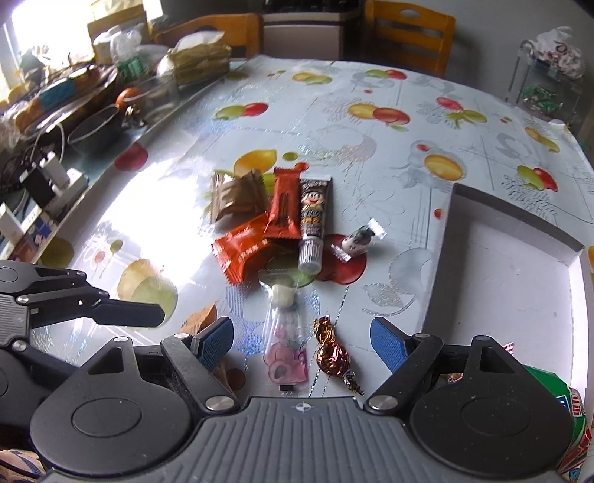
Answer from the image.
(1) Is a white box visible? Reply YES or NO.
Solution: YES
(2) In this image, which is closer: point 338,190 or point 137,134?
Solution: point 338,190
(3) Is point 121,181 nearer the camera than the brown packet at 238,197 is? Reply YES or NO.
Solution: NO
(4) Find an orange packet and give the pixel.
Solution: 245,251
(5) Please report the distance between the lens and point 123,199.
Solution: 32.1 cm
